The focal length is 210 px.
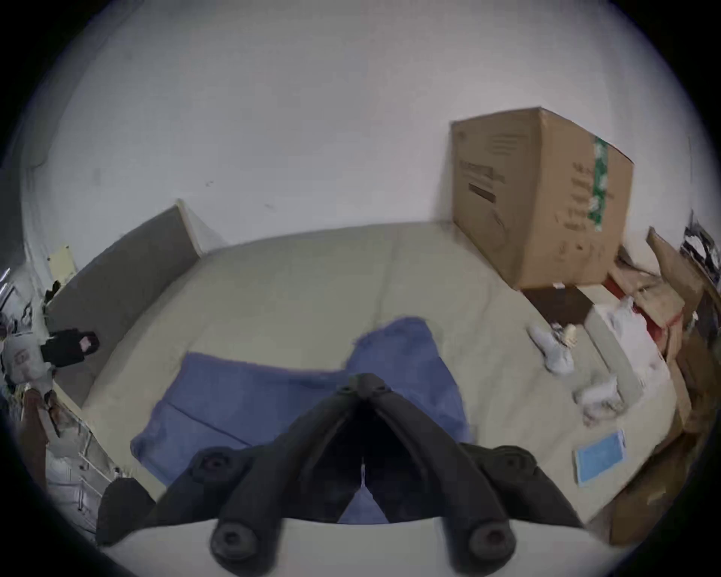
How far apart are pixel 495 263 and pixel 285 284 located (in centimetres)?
70.9

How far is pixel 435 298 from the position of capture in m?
0.533

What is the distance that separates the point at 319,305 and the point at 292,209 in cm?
68.2

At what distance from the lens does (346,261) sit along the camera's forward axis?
2.454ft

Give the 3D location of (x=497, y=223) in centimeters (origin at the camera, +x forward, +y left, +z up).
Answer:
(58.4, -45.0, 21.5)

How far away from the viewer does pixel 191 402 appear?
0.324 metres

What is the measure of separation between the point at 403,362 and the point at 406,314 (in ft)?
0.459

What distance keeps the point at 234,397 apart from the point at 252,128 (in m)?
1.107

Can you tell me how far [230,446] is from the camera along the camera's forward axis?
259 millimetres

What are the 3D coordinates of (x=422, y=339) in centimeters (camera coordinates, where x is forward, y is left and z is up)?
(41.1, -12.5, -10.2)

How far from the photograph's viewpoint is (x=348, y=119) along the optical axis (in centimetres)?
75.9

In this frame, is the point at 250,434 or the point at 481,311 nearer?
the point at 250,434

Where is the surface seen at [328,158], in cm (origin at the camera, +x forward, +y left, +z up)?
(86.9, 14.7, 60.6)

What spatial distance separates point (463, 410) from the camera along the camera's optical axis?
11.46 inches

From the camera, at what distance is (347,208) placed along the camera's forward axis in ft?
3.327

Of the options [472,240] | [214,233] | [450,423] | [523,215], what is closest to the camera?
[450,423]

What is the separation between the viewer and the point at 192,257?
1.047 metres

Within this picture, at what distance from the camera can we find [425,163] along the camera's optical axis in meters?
0.868

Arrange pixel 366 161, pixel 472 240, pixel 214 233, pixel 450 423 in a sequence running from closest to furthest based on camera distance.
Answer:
pixel 450 423, pixel 472 240, pixel 366 161, pixel 214 233

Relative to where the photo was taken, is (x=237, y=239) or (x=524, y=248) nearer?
(x=524, y=248)

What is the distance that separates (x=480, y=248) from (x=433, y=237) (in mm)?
204

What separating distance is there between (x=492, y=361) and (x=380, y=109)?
102.7 centimetres

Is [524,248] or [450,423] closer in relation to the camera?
[450,423]
